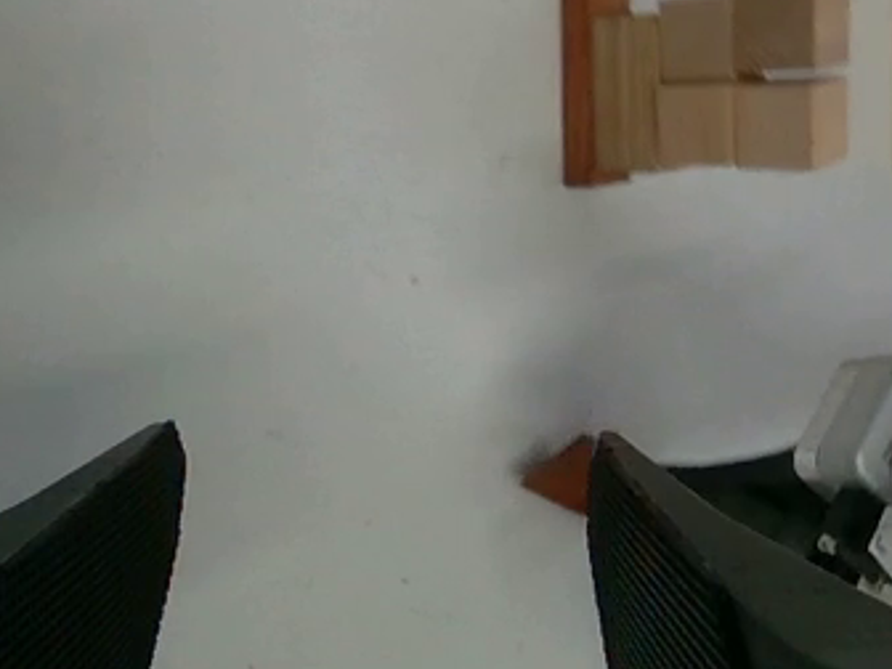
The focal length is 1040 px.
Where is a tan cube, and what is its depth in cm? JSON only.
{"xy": [789, 120], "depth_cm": 35.6}
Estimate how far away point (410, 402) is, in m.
0.377
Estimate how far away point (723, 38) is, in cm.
36.6
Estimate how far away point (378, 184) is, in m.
0.352
